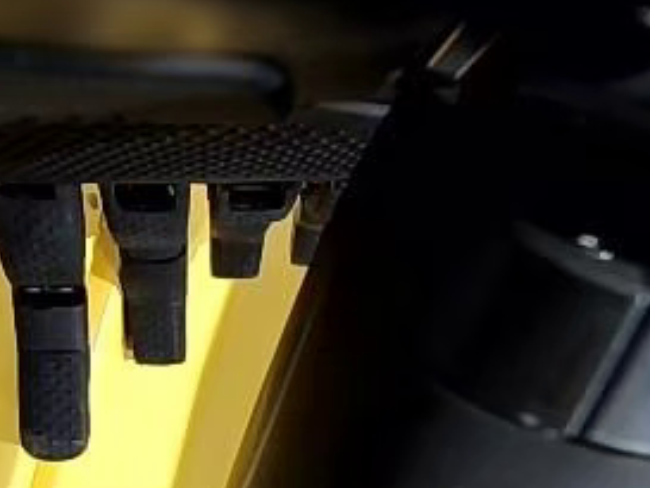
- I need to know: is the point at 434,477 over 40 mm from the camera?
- yes
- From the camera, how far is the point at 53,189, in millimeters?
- about 125 mm
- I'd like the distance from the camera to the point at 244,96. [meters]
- about 0.066 m
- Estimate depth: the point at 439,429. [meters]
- about 0.061 m
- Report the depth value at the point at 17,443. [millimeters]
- about 160 mm
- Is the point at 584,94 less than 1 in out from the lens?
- no
